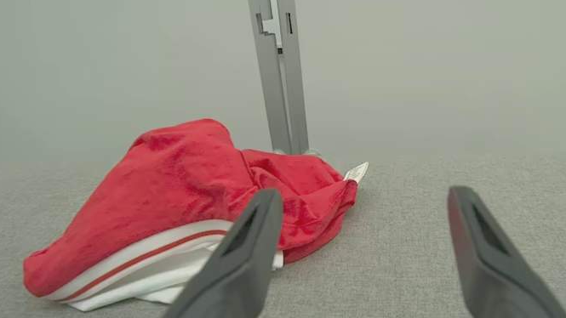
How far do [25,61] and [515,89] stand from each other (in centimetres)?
95.3

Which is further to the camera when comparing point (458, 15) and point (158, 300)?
point (458, 15)

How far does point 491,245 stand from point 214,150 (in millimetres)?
255

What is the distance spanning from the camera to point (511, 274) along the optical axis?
7.3 cm

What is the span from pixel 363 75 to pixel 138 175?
54.5cm

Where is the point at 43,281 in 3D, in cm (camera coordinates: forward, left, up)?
(30.7, 15.9, -8.3)

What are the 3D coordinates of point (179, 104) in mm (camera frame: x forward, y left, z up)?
(885, 203, 109)

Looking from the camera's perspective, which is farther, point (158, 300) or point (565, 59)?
point (565, 59)

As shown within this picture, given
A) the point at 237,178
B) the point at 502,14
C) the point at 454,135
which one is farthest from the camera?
the point at 454,135

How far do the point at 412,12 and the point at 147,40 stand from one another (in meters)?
0.493

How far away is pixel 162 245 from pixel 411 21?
592mm

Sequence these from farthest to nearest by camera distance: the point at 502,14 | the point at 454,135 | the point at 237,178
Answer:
the point at 454,135 > the point at 502,14 > the point at 237,178

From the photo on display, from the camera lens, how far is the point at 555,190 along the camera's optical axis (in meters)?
0.378

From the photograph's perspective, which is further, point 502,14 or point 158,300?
point 502,14

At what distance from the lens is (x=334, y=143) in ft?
2.772

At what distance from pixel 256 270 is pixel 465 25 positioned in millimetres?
734

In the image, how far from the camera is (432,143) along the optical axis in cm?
79.7

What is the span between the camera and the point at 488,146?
0.778 metres

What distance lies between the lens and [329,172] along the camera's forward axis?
1.379 feet

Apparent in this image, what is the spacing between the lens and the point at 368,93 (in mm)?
788

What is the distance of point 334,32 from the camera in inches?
29.74

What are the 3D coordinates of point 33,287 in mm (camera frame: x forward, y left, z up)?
(308, 167, -88)

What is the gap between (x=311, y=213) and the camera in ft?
1.080
